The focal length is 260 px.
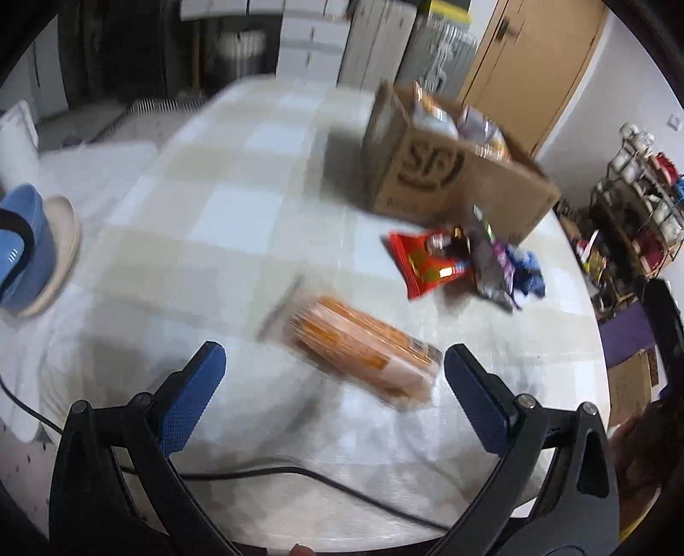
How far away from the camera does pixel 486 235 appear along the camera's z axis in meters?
0.251

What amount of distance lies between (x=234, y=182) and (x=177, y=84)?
2.039 meters

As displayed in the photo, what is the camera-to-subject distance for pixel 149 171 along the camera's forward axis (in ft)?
0.967

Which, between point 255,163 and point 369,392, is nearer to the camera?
point 369,392

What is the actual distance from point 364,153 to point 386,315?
25.6 cm

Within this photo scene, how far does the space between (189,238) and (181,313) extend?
87 millimetres

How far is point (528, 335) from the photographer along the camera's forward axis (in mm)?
283

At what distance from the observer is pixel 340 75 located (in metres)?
1.426

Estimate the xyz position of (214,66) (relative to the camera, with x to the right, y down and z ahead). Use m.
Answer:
(-0.951, -1.557, 1.396)

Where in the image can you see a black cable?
[296, 470]

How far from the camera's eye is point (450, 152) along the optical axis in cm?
22.9

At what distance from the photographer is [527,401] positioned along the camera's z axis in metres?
0.061

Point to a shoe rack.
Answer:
[641,201]

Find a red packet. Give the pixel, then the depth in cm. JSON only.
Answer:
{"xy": [428, 265], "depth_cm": 26.8}

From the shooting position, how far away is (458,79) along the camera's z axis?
48.93 inches

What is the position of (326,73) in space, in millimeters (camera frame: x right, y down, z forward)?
(-75, -1338, 1431)

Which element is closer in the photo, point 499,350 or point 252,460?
point 252,460

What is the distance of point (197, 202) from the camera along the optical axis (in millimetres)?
279

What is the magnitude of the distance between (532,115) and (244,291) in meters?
3.114

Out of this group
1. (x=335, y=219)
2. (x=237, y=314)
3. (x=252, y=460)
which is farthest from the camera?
(x=335, y=219)

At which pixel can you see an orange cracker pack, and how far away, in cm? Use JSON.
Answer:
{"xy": [364, 347], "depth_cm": 19.7}

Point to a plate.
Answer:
[65,246]

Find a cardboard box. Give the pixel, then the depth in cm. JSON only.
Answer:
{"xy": [453, 180], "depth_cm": 25.2}
